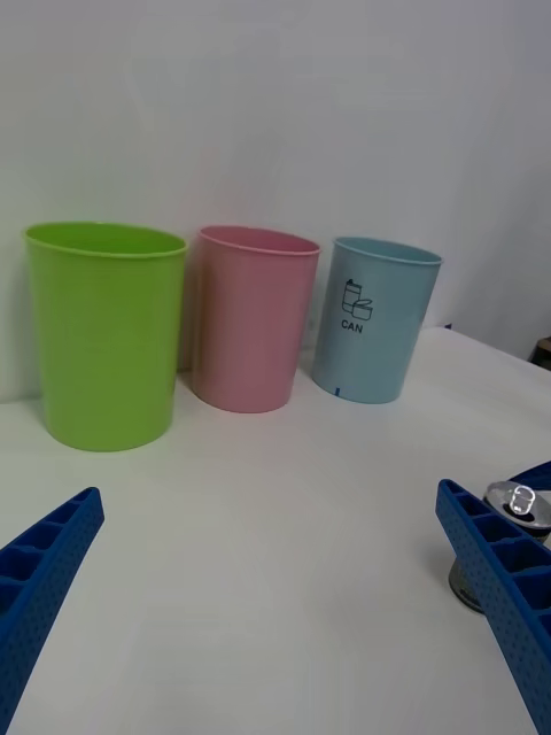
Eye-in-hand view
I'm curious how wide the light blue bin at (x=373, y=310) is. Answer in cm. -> 14 centimetres
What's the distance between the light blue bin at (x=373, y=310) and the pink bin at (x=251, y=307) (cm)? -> 18 centimetres
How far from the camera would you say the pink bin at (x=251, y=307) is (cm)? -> 52 centimetres
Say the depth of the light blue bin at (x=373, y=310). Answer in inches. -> 24 inches
